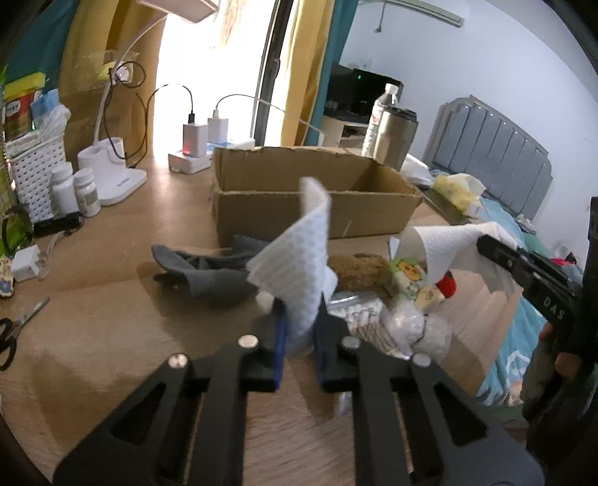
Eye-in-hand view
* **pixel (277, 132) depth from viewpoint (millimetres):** 1061
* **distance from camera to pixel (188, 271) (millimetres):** 144
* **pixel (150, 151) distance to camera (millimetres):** 452
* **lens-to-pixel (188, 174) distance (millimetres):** 346
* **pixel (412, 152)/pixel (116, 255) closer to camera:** pixel (116, 255)
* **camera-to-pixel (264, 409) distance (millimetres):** 120
